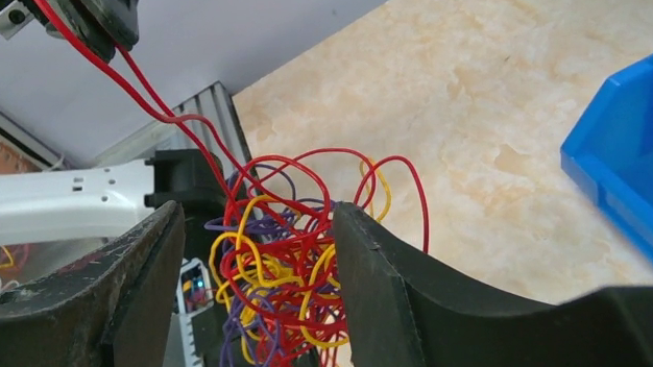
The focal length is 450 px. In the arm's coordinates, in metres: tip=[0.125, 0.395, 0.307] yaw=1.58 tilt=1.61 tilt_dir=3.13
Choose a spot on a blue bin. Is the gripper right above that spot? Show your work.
Blue bin: pixel (638, 145)
Going straight down, the gripper lands: below the image
Error right in the image: about 0.210 m
Error up in the image: about 0.157 m
Image right, in the arm's axes = (cos(yaw), sin(yaw)) = (cos(1.58), sin(1.58)) = (-0.009, 1.000)
Image up, in the arm's axes = (-sin(yaw), cos(yaw)) = (-1.000, -0.009)
Move = error right * image right + error up * image up = 0.210 * (-0.009, 1.000) + 0.157 * (-1.000, -0.009) = (-0.159, 0.209) m
New position = tip + move = (0.125, 0.395) + (-0.159, 0.209) = (-0.034, 0.604) m
Length of the move = sqrt((-0.159)^2 + 0.209^2) = 0.263 m
Lined up (within 0.02 m)? 0.263 >= 0.02, so no
